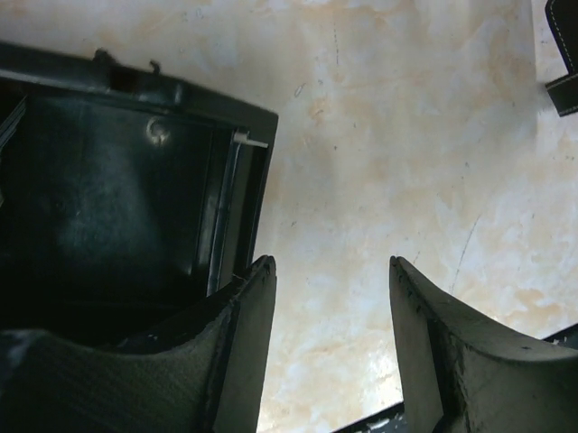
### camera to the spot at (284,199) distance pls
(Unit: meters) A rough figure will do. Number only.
0.22

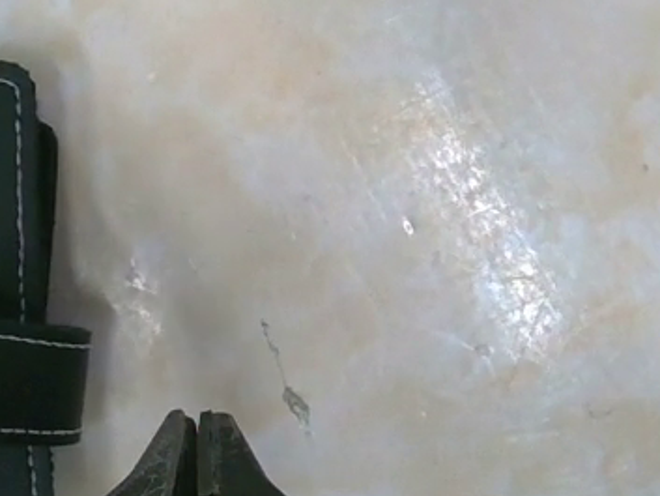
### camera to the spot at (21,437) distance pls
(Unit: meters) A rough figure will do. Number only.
0.14

